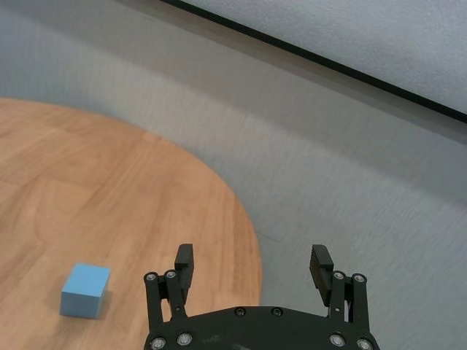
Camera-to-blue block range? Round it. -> 23 centimeters
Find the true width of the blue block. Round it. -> 3 centimeters
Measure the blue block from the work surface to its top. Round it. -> 3 centimeters
